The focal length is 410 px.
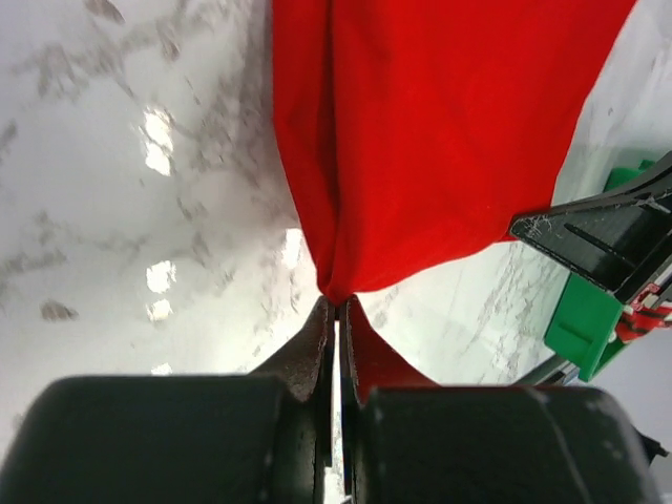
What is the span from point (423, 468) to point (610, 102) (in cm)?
41.7

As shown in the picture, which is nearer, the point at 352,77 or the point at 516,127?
the point at 352,77

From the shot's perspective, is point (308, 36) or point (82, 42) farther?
point (308, 36)

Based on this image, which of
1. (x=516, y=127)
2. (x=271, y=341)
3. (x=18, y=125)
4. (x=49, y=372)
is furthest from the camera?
(x=516, y=127)

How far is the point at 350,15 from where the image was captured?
14.6 centimetres

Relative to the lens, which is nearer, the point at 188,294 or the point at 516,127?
the point at 188,294

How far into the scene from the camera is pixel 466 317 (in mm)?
328

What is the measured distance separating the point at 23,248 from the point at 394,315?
0.630 feet

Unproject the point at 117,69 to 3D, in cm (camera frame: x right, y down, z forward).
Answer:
(-6.3, -5.2, 11.4)

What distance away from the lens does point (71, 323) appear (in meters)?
0.133

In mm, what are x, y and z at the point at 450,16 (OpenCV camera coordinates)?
(48, -105, 180)

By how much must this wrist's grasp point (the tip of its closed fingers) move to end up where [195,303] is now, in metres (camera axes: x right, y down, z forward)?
(-0.055, 0.001, 0.012)

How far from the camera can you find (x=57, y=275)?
125 mm

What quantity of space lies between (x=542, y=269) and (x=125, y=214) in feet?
1.236

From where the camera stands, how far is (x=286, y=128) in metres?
0.150

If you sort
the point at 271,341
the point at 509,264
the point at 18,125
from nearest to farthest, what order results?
the point at 18,125
the point at 271,341
the point at 509,264

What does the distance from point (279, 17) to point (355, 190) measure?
2.61 inches

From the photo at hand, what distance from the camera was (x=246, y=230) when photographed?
0.535 feet

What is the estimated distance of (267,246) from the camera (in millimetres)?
172

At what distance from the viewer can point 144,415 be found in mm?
32

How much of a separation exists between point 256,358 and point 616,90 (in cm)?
36.9

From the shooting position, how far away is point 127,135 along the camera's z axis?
0.123m

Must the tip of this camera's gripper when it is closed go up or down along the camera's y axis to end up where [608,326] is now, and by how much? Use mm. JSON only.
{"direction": "down", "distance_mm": 57}

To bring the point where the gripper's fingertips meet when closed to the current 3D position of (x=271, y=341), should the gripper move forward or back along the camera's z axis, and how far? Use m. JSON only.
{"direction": "forward", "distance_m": 0.047}

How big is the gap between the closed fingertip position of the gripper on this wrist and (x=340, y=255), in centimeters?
2.0

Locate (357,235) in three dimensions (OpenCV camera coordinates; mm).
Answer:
(6, -7, 167)
